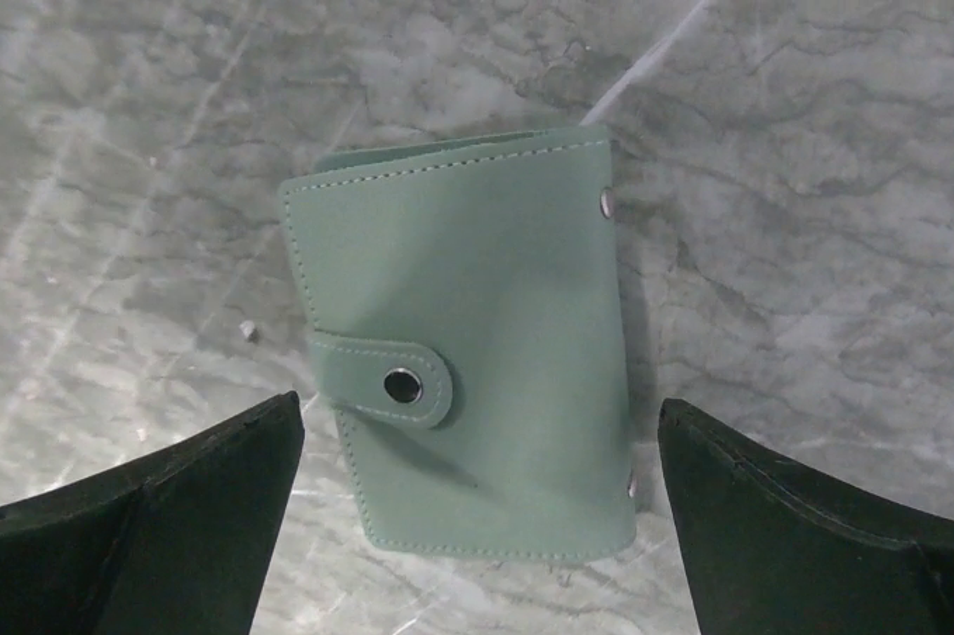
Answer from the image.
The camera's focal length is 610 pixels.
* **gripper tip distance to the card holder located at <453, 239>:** 4.2 cm.
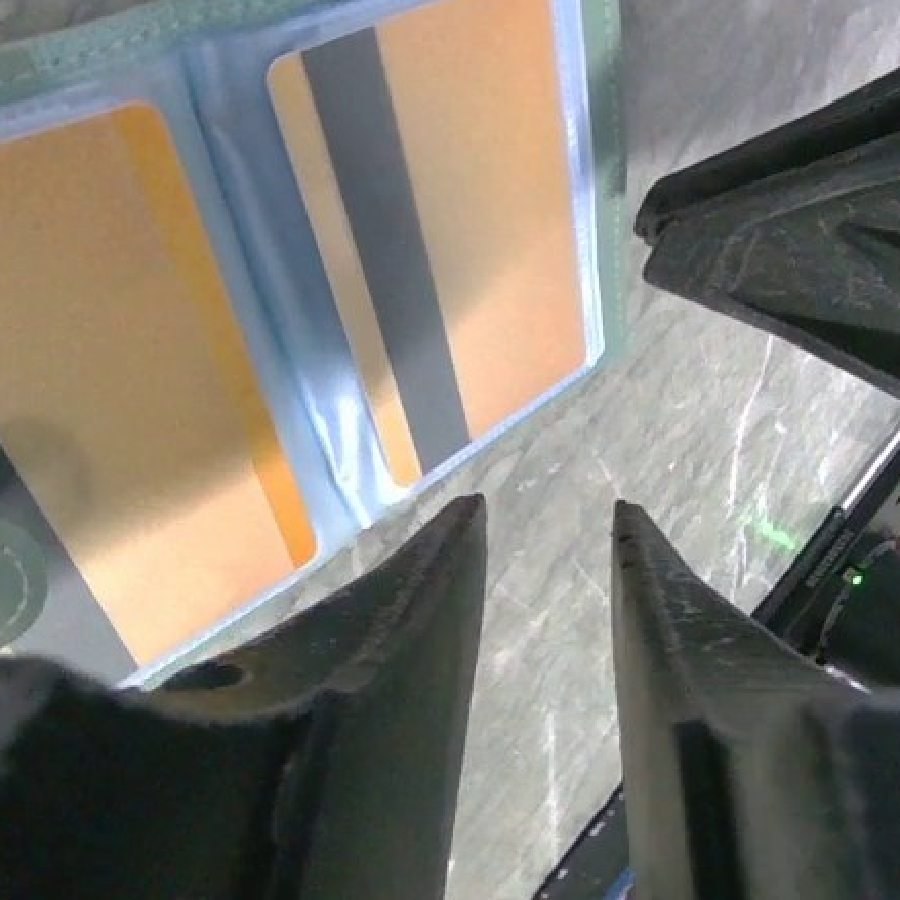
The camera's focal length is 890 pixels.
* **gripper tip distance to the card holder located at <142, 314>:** 7.0 cm.
